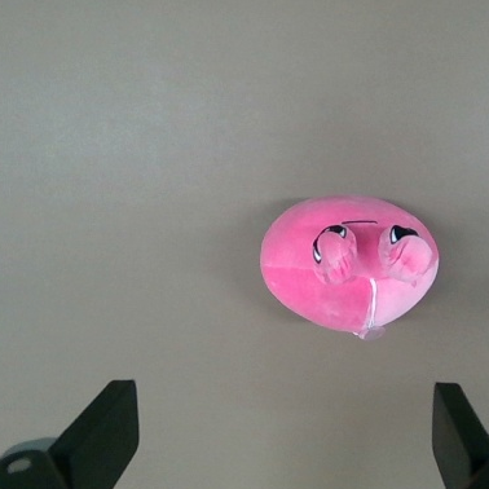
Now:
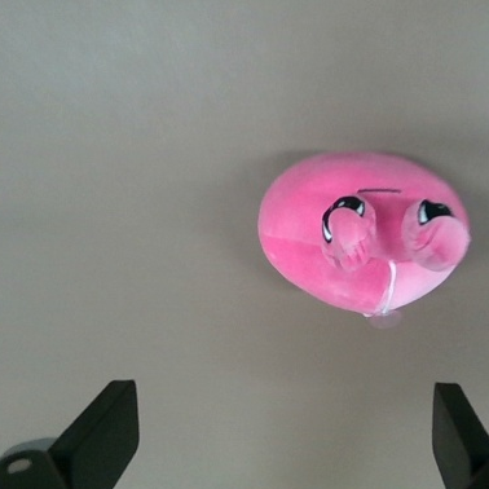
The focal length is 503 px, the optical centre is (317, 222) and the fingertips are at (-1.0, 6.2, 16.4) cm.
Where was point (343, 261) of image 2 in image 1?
[330, 274]
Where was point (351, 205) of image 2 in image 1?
[335, 230]
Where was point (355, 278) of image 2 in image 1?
[343, 297]
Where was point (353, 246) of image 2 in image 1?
[338, 260]
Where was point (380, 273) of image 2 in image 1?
[364, 290]
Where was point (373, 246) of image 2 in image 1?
[355, 263]
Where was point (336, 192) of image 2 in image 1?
[324, 224]
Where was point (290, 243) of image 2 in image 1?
[287, 271]
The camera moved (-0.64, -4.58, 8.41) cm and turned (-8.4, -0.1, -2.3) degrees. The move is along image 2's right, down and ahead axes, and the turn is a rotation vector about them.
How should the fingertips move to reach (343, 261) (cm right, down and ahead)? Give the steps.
Match in image 1: (330, 274)
Lens distortion: small
Corrected for the turn = (330, 274) rotated by (8.4, 0.1, 2.3) degrees = (330, 201)
Parallax in y = 201 - 261 = -60 px
Pixels from centre = 201 - 222 = -21 px
Depth = (focal length * move down - pixels from centre * move ahead) / parallax = (503 * (-4.58) - (-21) * 8.41) / (-60) = (-2303.74 - (-176.61)) / (-60) = -2127.13 / (-60) = 35.5 cm
Right of the camera = (x - centre x) * depth / focal length = (343 - 317) * 35.5 / 503 = 1.8 cm
Down from the camera = (y - centre y) * depth / focal length = (261 - 222) * 35.5 / 503 = 2.8 cm
Offset = (right, down, depth) - fingertips = (1.8, 2.8, 35.5) - (-1.0, 6.2, 16.4) = (2.8, -3.4, 19.1) cm
Between the fingers? no
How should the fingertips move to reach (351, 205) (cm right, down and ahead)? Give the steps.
Match in image 1: (335, 230)
Lens distortion: small
Corrected for the turn = (335, 230) rotated by (8.4, 0.1, 2.3) degrees = (337, 157)
Parallax in y = 157 - 205 = -48 px
Pixels from centre = 157 - 222 = -65 px
Depth = (focal length * move down - pixels from centre * move ahead) / parallax = (503 * (-4.58) - (-65) * 8.41) / (-48) = (-2303.74 - (-546.65)) / (-48) = -1757.09 / (-48) = 36.6 cm
Right of the camera = (x - centre x) * depth / focal length = (351 - 317) * 36.6 / 503 = 2.5 cm
Down from the camera = (y - centre y) * depth / focal length = (205 - 222) * 36.6 / 503 = -1.2 cm
Offset = (right, down, depth) - fingertips = (2.5, -1.2, 36.6) - (-1.0, 6.2, 16.4) = (3.5, -7.4, 20.2) cm
Between the fingers? no
